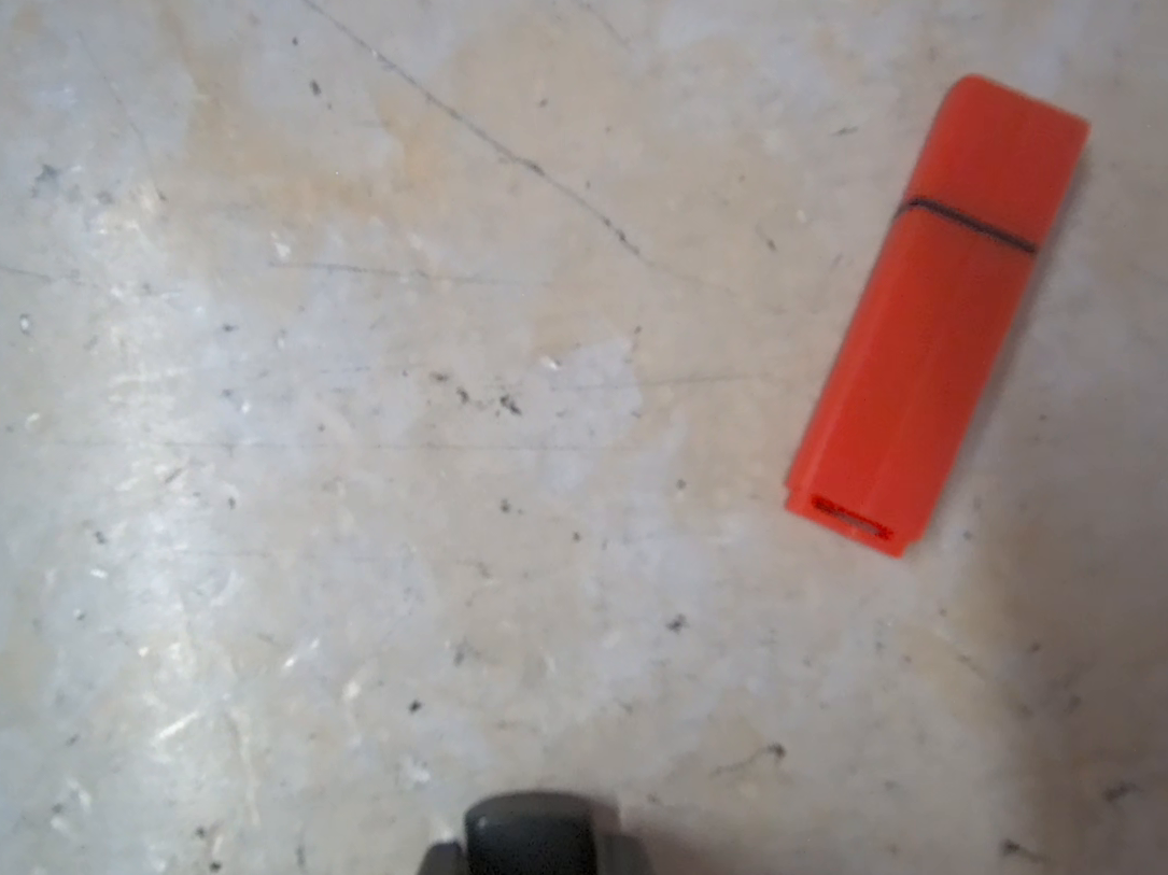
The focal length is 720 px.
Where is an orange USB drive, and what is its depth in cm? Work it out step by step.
Location: (1004, 143)
Edge pixels: (867, 287), (1002, 343)
Size in pixels = sqrt((1002 - 867)**2 + (343 - 287)**2) = 146 px
True size ~ 1.8 cm
Depth = focal length * true size / size in pixels = 720 * 1.8 / 146 = 8.9 cm
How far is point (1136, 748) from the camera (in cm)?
9.6
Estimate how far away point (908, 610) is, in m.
0.098
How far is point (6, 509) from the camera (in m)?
0.104
